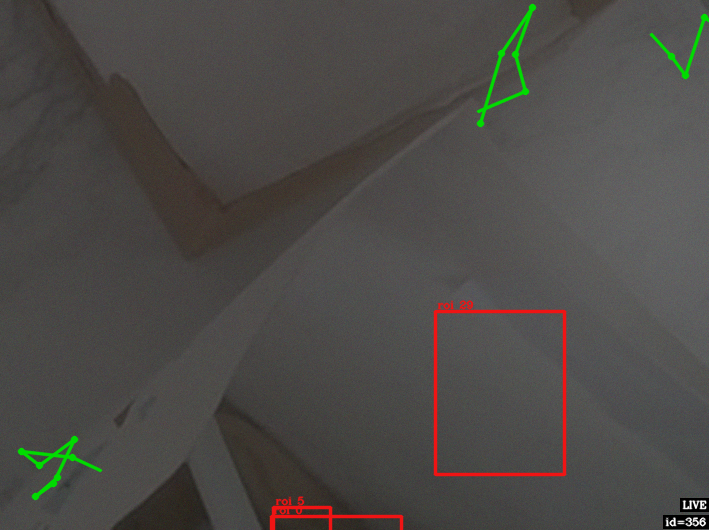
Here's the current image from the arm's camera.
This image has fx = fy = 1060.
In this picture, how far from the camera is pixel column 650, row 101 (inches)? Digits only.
19.2
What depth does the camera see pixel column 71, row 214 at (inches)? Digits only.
15.2
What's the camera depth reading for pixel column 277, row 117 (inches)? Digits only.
15.8
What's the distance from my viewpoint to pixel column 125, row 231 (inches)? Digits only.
15.4
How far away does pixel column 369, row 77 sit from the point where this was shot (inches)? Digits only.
16.6
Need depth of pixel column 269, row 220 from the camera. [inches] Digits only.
16.2
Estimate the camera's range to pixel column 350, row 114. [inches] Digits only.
16.3
